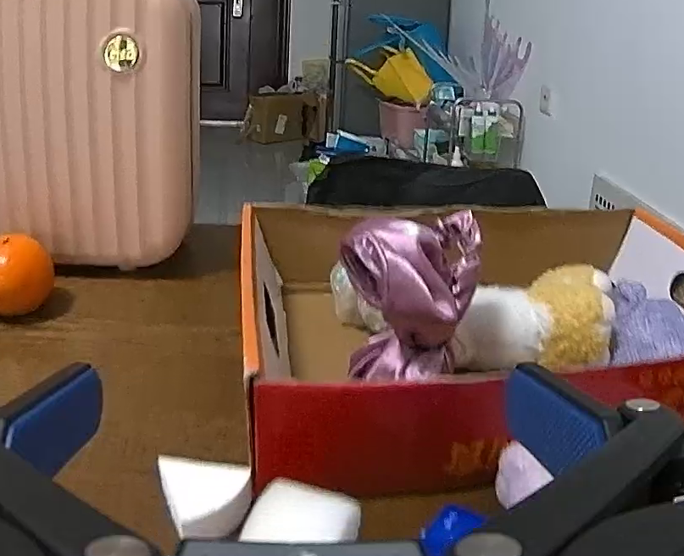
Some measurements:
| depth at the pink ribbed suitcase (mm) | 417 |
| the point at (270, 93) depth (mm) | 4203 |
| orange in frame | Yes |
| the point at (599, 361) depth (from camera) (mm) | 358 |
